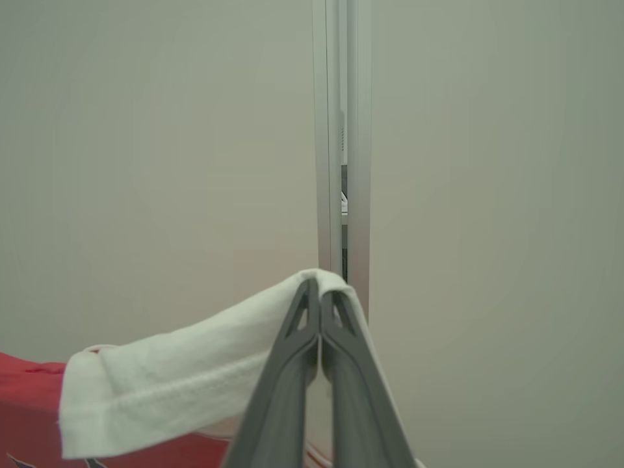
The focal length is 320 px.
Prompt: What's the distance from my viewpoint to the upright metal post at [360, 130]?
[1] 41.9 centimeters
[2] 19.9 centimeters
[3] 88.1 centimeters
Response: 1

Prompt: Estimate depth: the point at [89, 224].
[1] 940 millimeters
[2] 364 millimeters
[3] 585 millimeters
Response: 3

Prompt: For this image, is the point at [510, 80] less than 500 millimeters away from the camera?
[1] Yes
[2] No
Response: 1

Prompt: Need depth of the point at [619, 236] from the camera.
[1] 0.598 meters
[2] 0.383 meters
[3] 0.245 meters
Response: 2

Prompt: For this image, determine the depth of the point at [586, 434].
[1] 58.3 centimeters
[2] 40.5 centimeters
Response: 2

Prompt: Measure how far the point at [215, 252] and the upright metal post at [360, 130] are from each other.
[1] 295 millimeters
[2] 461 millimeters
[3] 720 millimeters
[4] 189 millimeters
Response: 1

